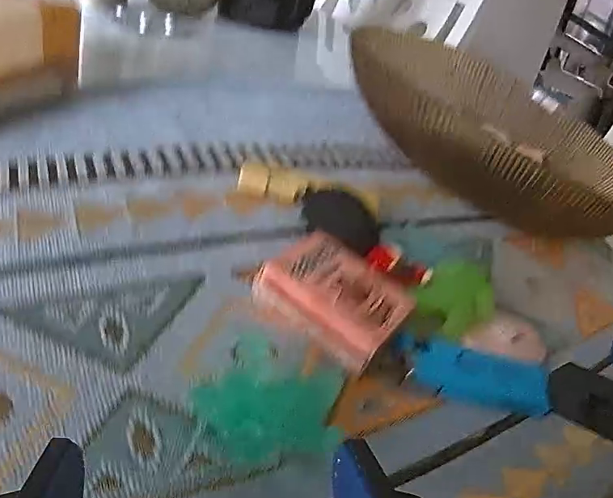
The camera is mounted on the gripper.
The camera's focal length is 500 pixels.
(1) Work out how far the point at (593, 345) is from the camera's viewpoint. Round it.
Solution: 27 cm
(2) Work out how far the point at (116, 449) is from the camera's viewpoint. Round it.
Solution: 14 cm
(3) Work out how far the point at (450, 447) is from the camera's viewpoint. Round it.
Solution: 18 cm
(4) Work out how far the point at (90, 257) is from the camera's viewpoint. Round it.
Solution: 20 cm
